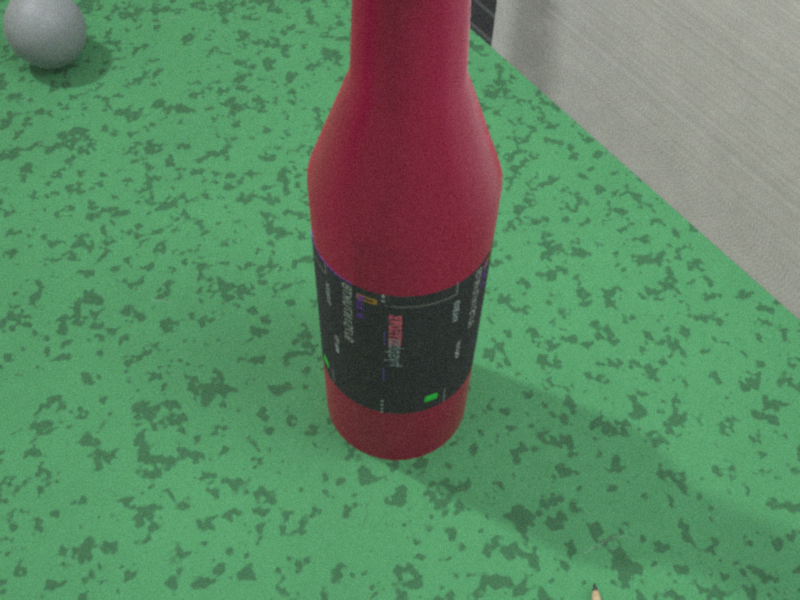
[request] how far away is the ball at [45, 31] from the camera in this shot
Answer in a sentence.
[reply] The camera sees the ball at [45, 31] at a depth of 0.472 m.
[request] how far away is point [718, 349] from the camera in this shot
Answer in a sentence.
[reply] The camera sees point [718, 349] at a depth of 0.403 m.
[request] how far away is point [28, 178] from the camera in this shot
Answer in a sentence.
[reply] The camera sees point [28, 178] at a depth of 0.454 m.
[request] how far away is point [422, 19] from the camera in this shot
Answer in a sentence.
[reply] The camera sees point [422, 19] at a depth of 0.210 m.
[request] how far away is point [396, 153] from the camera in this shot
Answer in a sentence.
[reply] The camera sees point [396, 153] at a depth of 0.238 m.
